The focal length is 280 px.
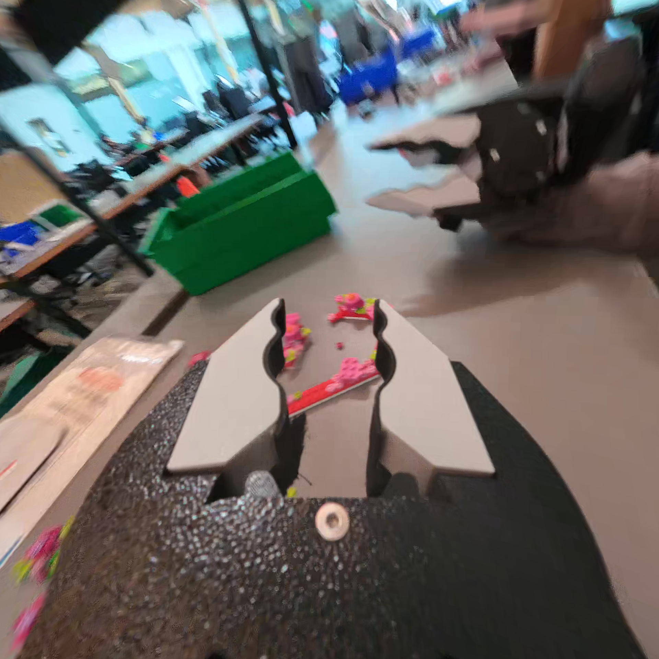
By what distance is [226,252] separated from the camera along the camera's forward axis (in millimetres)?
436

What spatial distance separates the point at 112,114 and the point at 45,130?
982 millimetres

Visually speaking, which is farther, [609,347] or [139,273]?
[139,273]

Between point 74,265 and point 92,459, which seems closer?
point 92,459

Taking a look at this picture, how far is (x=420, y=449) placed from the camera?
6.6 cm

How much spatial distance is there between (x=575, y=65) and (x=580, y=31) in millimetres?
91

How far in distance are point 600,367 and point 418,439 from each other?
8.65 inches

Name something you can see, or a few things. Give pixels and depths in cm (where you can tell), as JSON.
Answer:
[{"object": "clear plastic bag", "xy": [71, 395]}, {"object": "green bin", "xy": [246, 221], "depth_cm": 41.1}]

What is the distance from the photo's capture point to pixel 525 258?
293 millimetres

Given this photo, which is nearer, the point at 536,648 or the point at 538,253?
the point at 536,648

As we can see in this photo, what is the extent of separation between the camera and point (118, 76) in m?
3.864

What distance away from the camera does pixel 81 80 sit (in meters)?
4.281

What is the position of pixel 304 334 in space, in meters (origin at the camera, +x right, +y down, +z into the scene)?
(-0.027, 0.005, 0.305)

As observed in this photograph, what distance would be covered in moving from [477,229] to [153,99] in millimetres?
6652

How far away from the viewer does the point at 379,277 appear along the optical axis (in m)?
0.352

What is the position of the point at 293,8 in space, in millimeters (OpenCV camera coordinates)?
(-596, -5338, 4597)

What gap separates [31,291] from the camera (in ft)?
3.906

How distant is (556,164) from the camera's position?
0.241m
